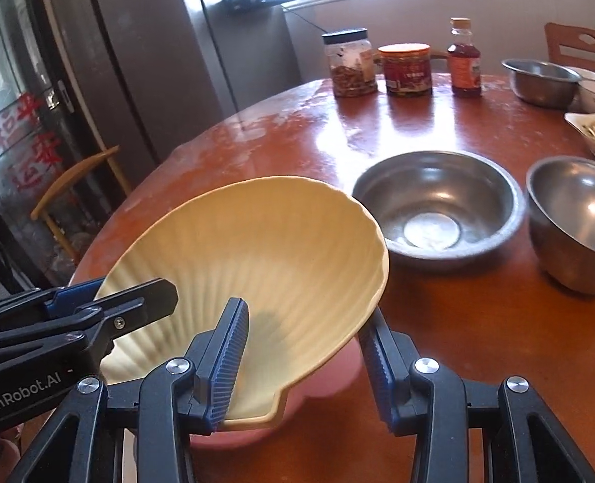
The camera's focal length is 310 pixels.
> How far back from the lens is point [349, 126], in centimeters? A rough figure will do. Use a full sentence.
The z-distance from the camera to point [349, 126] is 46 cm.
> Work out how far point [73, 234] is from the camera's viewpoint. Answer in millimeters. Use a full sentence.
Measured from the camera, point [73, 234] is 1445 mm away.
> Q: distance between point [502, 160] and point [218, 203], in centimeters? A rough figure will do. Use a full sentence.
As the crow flies, point [502, 160] to point [218, 203] is 32 cm.
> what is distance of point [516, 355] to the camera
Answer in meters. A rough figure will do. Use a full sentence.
Point [516, 355] lies at roughly 0.15 m from the camera.
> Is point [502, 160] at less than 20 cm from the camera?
no
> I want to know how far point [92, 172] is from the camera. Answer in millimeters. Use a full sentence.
In this image, the depth of point [92, 172] is roughly 1485 mm.
